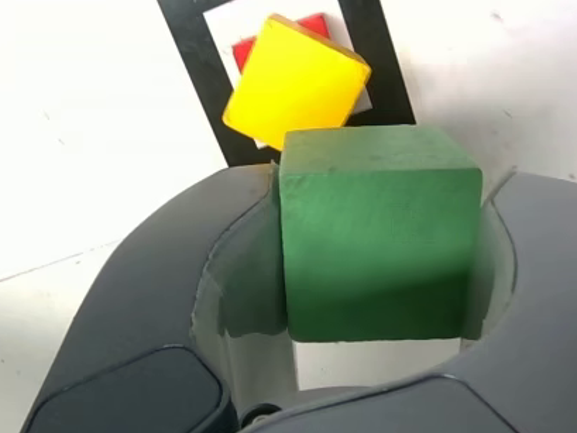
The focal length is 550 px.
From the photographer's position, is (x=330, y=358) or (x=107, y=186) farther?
(x=330, y=358)

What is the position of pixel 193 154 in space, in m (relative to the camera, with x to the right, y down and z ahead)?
(-0.049, -0.032, 0.288)

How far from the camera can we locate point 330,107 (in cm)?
19.9

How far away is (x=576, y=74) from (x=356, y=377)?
206 millimetres

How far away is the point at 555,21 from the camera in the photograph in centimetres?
25.8

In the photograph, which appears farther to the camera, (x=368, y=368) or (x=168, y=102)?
(x=368, y=368)

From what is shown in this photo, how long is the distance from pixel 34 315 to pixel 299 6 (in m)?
0.234

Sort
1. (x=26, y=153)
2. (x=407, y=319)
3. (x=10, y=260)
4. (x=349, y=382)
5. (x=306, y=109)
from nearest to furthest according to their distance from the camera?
(x=407, y=319), (x=306, y=109), (x=26, y=153), (x=10, y=260), (x=349, y=382)

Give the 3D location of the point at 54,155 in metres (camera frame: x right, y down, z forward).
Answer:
(-0.125, -0.032, 0.291)

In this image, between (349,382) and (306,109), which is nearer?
(306,109)

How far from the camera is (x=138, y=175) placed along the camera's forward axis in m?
0.293

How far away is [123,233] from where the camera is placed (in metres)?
0.307

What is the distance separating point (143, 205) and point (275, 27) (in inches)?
5.68

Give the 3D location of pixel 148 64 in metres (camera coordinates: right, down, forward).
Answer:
(-0.069, -0.075, 0.272)

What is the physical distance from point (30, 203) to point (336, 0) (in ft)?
0.639

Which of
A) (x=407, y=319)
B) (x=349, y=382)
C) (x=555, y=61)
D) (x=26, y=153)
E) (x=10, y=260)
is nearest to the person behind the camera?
(x=407, y=319)

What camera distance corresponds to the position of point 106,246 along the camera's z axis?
310 mm

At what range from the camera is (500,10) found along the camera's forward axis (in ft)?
0.843

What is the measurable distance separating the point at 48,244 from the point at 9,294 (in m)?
0.045

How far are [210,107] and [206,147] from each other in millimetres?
21

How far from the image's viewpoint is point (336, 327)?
11.3 cm

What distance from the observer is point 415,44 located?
10.39 inches

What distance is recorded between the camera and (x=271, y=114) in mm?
203
